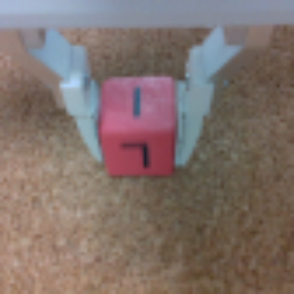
To grasp the pink block at pixel (x=138, y=120), the gripper must open about 3.4 cm.
The z-distance from the camera to the pink block at pixel (x=138, y=120) is 16.8 cm.
